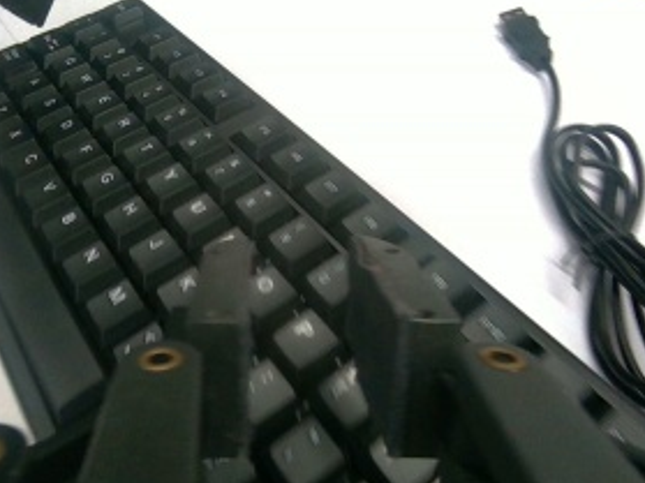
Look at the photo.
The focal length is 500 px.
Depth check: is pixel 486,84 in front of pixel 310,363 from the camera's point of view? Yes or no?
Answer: No
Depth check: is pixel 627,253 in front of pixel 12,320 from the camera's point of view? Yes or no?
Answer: No
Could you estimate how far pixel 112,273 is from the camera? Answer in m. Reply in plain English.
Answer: Maybe 0.148 m.
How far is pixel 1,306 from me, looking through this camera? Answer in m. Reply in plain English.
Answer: 0.145 m from the camera.
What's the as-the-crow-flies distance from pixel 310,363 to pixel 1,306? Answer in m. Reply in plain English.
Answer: About 0.098 m.
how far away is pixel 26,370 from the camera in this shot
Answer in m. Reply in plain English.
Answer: Close to 0.133 m.
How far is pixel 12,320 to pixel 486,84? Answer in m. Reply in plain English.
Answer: Just about 0.225 m.
